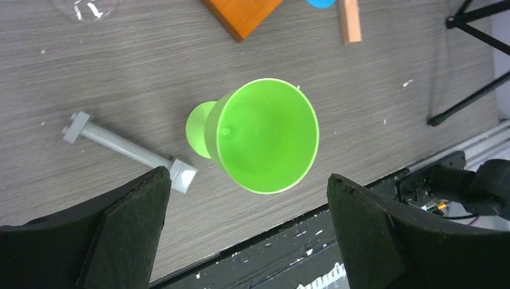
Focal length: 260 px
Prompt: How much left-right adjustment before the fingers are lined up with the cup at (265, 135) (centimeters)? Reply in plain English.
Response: Close to 1.4 cm right.

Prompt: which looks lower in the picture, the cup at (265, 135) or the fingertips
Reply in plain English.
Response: In the picture, the fingertips appear lower than the cup at (265, 135).

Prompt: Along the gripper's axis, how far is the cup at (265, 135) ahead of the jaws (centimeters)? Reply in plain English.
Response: 8.8 cm.

